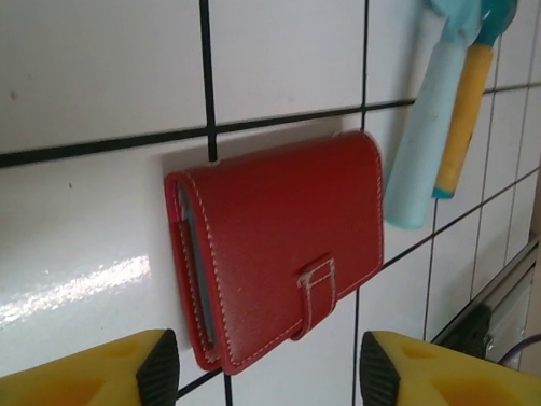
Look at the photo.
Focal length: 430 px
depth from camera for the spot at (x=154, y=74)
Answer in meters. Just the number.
0.134
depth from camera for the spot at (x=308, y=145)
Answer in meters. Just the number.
0.178
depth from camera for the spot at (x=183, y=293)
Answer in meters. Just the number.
0.153
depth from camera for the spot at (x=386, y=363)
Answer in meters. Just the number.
0.076
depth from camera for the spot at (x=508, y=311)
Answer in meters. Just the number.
0.523
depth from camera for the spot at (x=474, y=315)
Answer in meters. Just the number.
0.417
